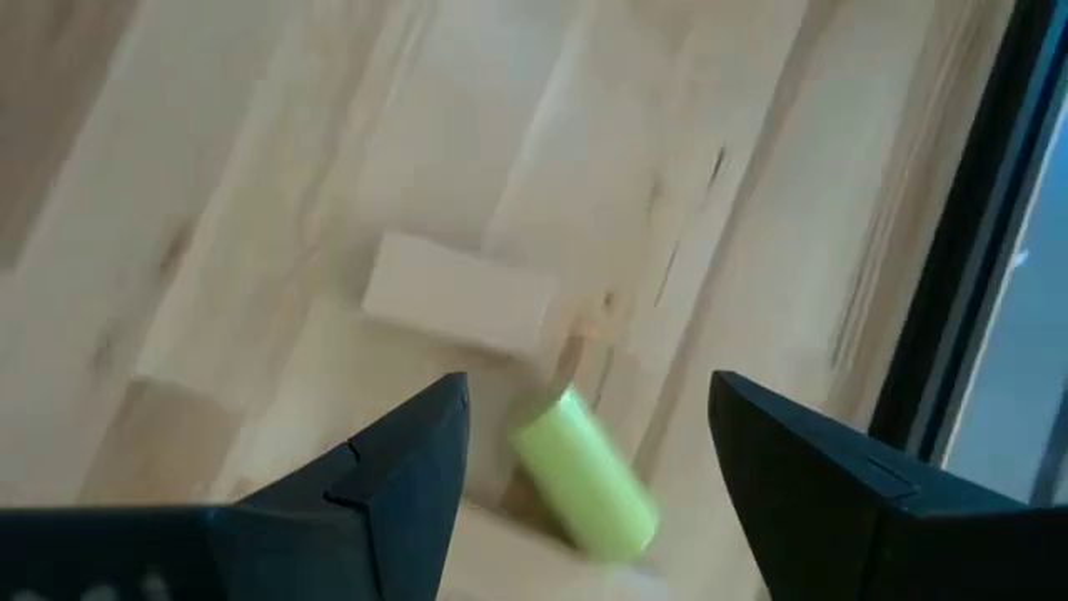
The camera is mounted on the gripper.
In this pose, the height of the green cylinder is 1 inch.
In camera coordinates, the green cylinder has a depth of 7 inches.
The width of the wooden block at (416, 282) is 1 inch.
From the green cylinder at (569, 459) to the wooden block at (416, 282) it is 3 inches.
